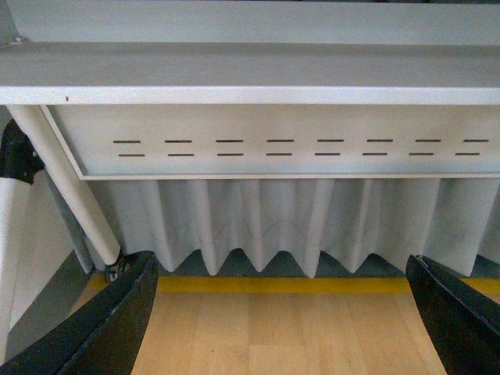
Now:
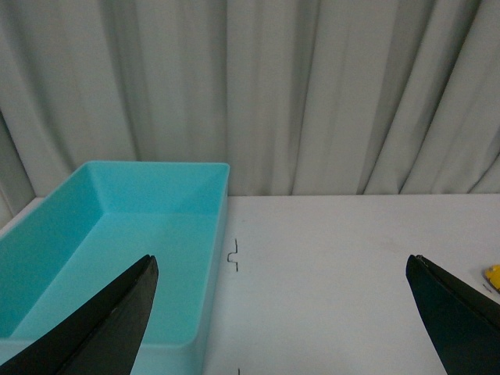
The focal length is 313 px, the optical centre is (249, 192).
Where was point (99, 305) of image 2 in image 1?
on the gripper
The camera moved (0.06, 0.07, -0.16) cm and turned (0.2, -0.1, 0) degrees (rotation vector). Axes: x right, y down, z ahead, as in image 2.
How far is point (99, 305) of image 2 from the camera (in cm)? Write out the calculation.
Match in image 1: it moves with the camera, so can't triangulate
Depth ≈ 7.5 cm
